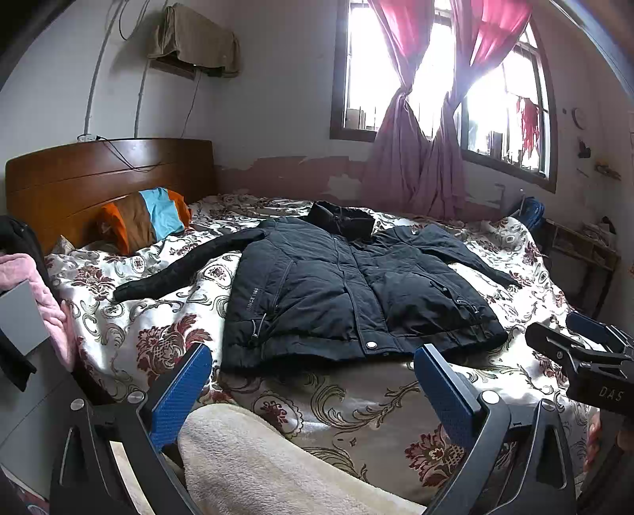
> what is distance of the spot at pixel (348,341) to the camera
31.7 cm
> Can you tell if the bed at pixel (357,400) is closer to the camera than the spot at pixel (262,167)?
Yes
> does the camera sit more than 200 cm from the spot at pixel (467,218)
No
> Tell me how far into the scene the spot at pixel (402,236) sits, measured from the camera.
75.7 cm
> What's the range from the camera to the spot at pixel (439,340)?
32.0 cm
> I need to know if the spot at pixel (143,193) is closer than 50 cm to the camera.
No
